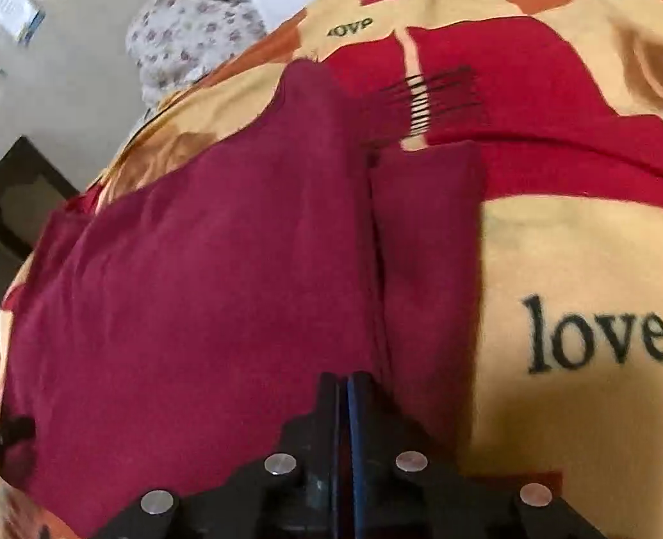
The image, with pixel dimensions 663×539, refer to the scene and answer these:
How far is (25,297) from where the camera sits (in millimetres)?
290

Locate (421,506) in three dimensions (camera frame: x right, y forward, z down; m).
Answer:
(0.017, 0.065, 0.046)

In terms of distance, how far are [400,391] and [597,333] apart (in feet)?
0.22

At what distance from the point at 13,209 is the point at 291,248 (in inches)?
93.54

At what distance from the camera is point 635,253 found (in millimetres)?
111

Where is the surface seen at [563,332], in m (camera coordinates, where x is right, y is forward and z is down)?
(0.076, 0.112, 0.020)

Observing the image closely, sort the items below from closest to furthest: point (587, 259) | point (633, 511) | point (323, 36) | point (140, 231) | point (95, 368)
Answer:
1. point (633, 511)
2. point (587, 259)
3. point (95, 368)
4. point (140, 231)
5. point (323, 36)

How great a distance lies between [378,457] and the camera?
0.246ft

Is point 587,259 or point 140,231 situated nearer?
point 587,259

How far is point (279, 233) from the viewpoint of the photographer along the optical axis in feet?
0.53

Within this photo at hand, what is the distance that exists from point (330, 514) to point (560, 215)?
4.81 inches

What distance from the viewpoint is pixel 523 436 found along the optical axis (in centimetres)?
10.8

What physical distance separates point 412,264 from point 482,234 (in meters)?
0.03

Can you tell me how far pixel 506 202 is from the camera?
13.4 cm

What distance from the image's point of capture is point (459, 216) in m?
0.13

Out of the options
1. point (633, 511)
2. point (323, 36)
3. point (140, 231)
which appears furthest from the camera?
point (323, 36)

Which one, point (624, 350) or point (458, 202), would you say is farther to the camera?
point (458, 202)

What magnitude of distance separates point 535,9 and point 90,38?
139.9 cm

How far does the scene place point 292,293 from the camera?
5.70 inches

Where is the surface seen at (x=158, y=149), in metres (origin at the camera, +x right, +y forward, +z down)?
(-0.184, 0.380, -0.129)

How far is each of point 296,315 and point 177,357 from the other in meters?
0.07

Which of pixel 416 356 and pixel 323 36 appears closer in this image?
pixel 416 356

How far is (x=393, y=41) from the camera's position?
0.32 m
